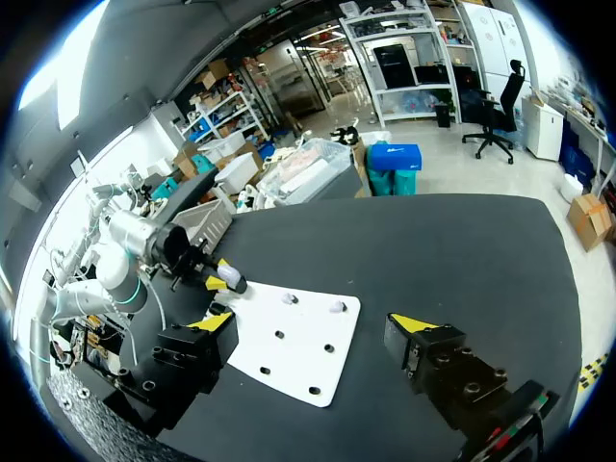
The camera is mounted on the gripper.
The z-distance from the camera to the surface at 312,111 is 4.61 m.
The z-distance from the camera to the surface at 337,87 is 3.97 m.
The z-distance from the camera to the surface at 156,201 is 1.44 m.
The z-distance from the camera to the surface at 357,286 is 0.29 m.
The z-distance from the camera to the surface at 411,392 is 0.17 m.
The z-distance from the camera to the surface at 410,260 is 0.28 m.
